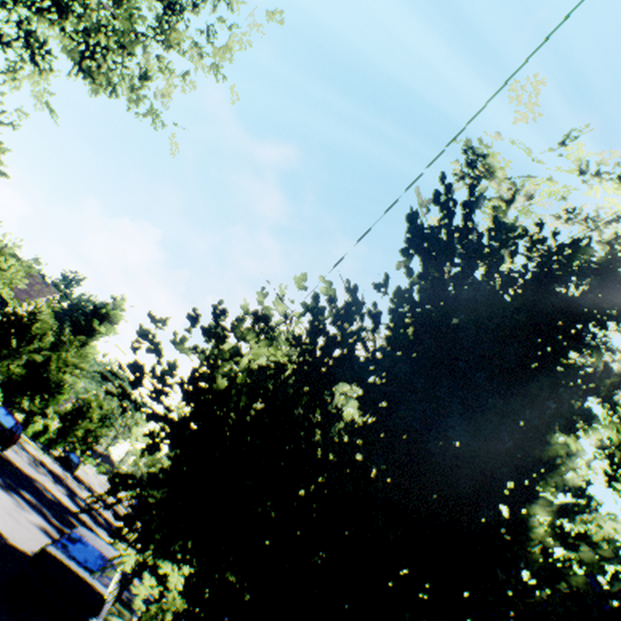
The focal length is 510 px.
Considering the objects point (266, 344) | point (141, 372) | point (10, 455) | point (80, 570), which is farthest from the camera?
point (10, 455)

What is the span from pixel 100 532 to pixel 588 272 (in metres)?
34.1

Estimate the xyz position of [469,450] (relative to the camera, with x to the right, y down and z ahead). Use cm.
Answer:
(92, 80, 312)

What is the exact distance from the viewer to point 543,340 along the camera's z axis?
4.28 metres

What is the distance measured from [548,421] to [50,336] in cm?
2598

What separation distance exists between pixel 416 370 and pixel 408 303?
45 cm

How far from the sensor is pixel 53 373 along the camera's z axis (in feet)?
98.7

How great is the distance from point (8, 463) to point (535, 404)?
28268mm

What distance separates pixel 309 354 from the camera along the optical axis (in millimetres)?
3902

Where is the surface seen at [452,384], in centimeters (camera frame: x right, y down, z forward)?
(92, 47, 345)

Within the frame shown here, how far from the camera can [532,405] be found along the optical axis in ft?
12.5

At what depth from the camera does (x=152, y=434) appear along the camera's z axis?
3.57 meters

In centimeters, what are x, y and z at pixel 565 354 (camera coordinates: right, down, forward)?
(210, 34, 438)

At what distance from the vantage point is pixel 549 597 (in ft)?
11.3

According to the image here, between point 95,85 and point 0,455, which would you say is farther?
point 0,455

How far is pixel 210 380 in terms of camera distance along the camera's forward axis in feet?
12.6

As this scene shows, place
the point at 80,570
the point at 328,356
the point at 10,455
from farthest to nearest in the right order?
the point at 10,455 > the point at 80,570 > the point at 328,356

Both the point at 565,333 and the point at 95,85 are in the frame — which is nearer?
the point at 565,333

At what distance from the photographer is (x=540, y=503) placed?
293 cm

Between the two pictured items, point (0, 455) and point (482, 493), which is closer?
point (482, 493)

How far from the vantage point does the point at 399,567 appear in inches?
143

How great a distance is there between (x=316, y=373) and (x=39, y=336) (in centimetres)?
2495

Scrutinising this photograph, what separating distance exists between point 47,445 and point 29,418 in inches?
492
